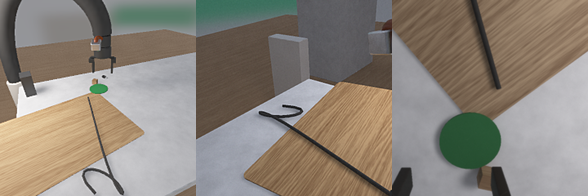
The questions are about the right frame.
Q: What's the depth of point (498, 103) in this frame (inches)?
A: ~9.5 inches
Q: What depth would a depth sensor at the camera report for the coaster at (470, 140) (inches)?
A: ~9.6 inches
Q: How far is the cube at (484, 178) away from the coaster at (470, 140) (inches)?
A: ~2.2 inches
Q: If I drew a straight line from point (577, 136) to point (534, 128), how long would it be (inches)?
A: ~2.7 inches
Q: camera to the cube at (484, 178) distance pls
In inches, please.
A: ~9.6 inches
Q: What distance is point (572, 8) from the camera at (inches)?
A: ~8.9 inches
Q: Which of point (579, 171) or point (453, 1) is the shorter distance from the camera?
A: point (453, 1)
